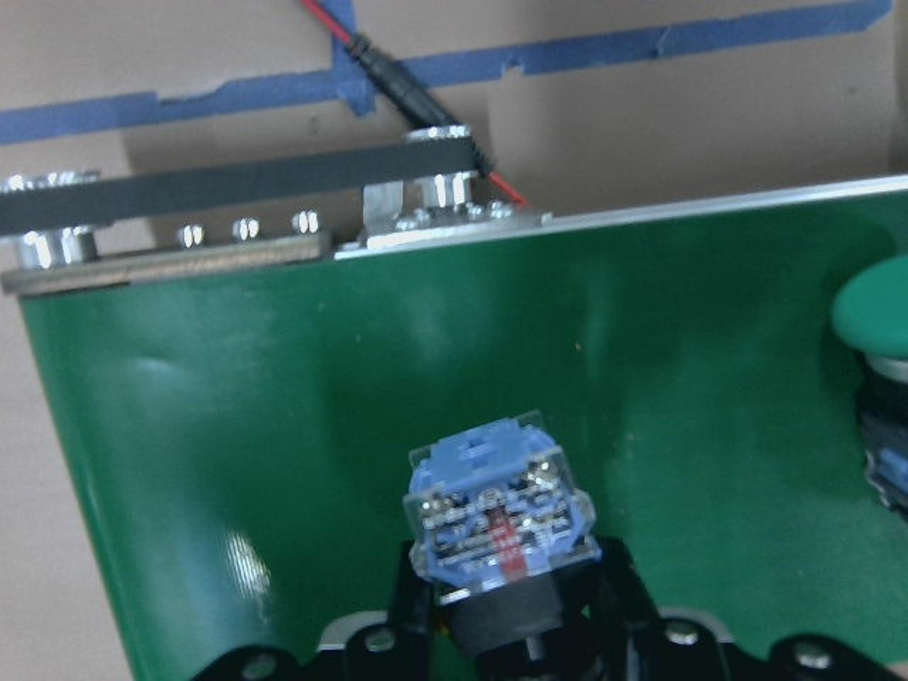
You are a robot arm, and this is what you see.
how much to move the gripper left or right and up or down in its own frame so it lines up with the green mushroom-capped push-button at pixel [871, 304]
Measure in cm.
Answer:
9.2 centimetres to the right, 6.6 centimetres up
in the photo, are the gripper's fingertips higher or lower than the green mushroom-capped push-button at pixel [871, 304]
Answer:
Lower
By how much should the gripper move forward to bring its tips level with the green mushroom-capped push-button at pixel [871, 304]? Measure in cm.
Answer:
Around 1.4 centimetres
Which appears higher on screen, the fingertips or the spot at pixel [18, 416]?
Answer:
The spot at pixel [18, 416]
